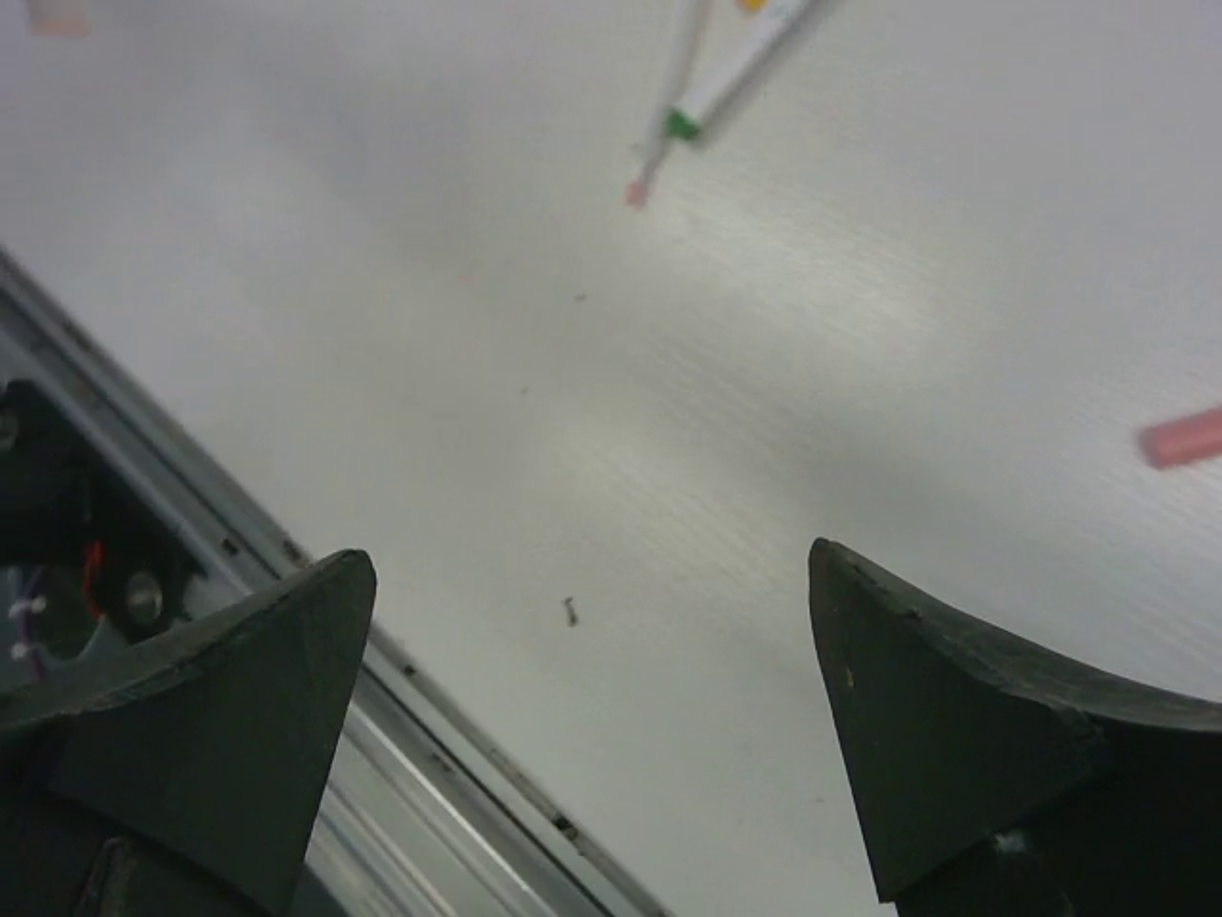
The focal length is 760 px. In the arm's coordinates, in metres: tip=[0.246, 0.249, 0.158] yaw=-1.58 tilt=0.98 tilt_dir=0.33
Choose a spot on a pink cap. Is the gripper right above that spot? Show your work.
Pink cap: pixel (1180, 440)
Where the gripper would land: (764, 527)
Offset right in the picture ~ 0.120 m
Offset up in the picture ~ 0.026 m
Picture right, in the arm's axes = (cos(yaw), sin(yaw)) = (cos(-1.58), sin(-1.58)) = (-0.009, -1.000)
Picture up, in the arm's axes = (-sin(yaw), cos(yaw)) = (1.000, -0.009)
Move = offset right * picture right + offset up * picture up = 0.120 * (-0.009, -1.000) + 0.026 * (1.000, -0.009) = (0.025, -0.120) m
New position = tip + move = (0.246, 0.249) + (0.025, -0.120) = (0.271, 0.129) m
Length of the move = sqrt(0.025**2 + (-0.120)**2) = 0.123 m
Lined up (within 0.02 m)? 0.123 >= 0.02, so no
